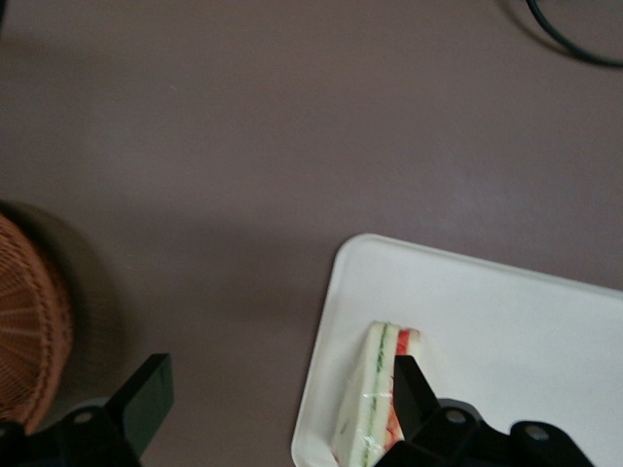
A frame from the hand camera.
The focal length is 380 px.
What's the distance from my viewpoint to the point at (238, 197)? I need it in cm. The camera is 39 centimetres from the point at (238, 197).
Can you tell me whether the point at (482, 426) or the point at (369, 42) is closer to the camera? Closer: the point at (482, 426)
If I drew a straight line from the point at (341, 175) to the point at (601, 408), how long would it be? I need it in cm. roughly 34 centimetres
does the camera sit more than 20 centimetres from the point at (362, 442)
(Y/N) Y
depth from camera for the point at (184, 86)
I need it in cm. Approximately 39 centimetres.
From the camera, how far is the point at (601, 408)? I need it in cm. The camera is 37 centimetres from the point at (601, 408).
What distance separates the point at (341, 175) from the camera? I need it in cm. Maybe 38 centimetres.
